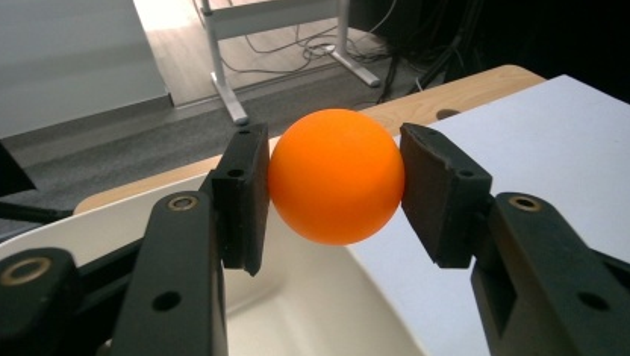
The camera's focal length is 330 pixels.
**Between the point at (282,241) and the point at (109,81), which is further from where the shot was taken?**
point at (109,81)

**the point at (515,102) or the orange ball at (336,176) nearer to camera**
orange ball at (336,176)

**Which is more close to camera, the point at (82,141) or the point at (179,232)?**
point at (179,232)

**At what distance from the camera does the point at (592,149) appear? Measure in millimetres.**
450

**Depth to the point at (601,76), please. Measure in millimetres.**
1203

